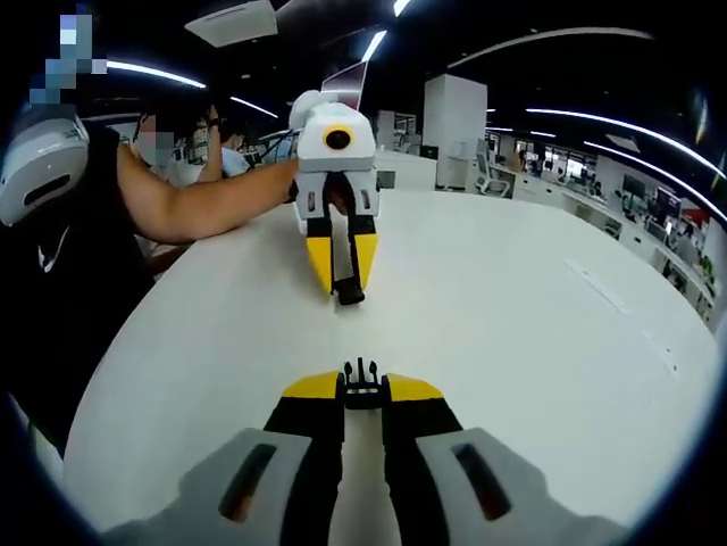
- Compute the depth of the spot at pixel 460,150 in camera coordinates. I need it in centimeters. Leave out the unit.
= 372
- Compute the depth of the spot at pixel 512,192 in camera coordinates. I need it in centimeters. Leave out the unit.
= 250
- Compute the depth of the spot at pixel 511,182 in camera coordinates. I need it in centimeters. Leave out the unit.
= 250
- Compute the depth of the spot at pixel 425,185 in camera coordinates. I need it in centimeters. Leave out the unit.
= 199
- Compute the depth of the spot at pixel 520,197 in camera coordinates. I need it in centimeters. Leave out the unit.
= 227
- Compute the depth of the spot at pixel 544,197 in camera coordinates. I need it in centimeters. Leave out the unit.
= 191
